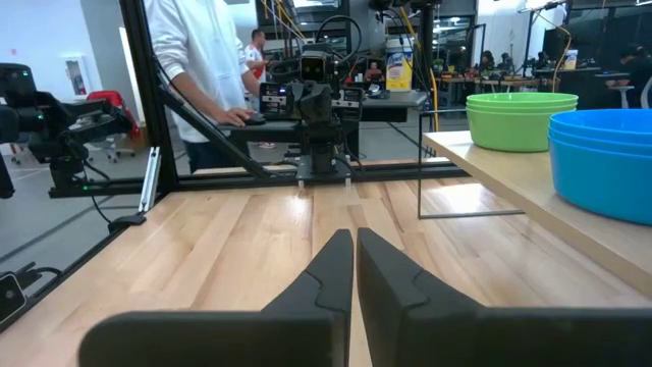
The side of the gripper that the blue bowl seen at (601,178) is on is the right.
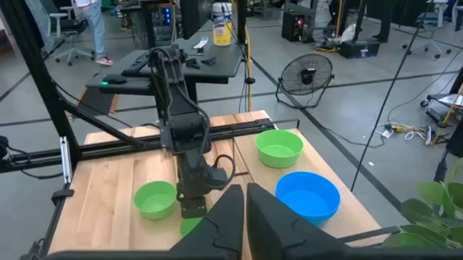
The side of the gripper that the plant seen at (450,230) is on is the right.
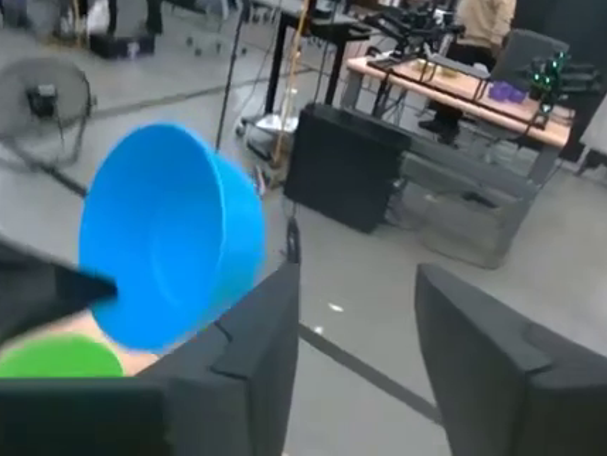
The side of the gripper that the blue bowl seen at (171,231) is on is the left.
